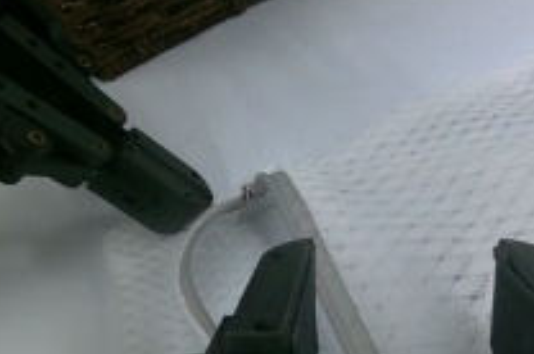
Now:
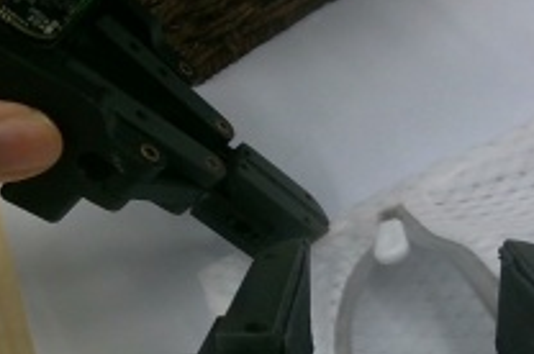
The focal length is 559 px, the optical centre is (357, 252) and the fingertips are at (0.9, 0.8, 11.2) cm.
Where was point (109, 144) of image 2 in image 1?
out of view
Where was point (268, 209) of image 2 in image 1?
[152, 185]
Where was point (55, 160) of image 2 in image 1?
out of view
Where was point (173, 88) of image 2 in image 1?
[69, 79]
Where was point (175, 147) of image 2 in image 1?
[63, 132]
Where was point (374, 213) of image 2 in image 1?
[248, 189]
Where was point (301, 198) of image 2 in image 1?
[187, 176]
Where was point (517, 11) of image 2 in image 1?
[380, 34]
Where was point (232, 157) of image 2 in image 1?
[120, 140]
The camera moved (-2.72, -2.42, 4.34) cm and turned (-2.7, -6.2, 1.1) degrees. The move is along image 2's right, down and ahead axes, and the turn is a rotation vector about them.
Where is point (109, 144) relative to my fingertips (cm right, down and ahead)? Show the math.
Match in image 1: out of view, so can't triangulate
Estimated depth ≈ 12.8 cm
Right of the camera = (x − centre x) × depth / focal length = (109 − 357) × 12.8 / 559 = -5.7 cm
Down from the camera = (y − centre y) × depth / focal length = (144 − 252) × 12.8 / 559 = -2.5 cm
Offset = (right, down, depth) − fingertips = (-5.7, -2.5, 12.8) − (0.9, 0.8, 11.2) = (-6.6, -3.3, 1.6) cm
Between the fingers? no
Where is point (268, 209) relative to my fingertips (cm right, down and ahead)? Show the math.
Match in image 1: (152, 185)
Lens distortion: small
Corrected for the turn = (152, 185) rotated by (2.7, 6.2, -1.1) degrees = (216, 164)
Disparity in x = 216 − 268 = -52 px
Pixels from centre = 216 − 357 = -141 px
Depth = (focal length × move right − pixels from centre × move ahead) / disparity = (559 × (-2.72) − (-141) × 4.34) / (-52) = (-1520.48 − (-611.94)) / (-52) = -908.54 / (-52) = 17.5 cm
Right of the camera = (x − centre x) × depth / focal length = (268 − 357) × 17.5 / 559 = -2.8 cm
Down from the camera = (y − centre y) × depth / focal length = (209 − 252) × 17.5 / 559 = -1.3 cm
Offset = (right, down, depth) − fingertips = (-2.8, -1.3, 17.5) − (0.9, 0.8, 11.2) = (-3.7, -2.1, 6.3) cm
Between the fingers? no
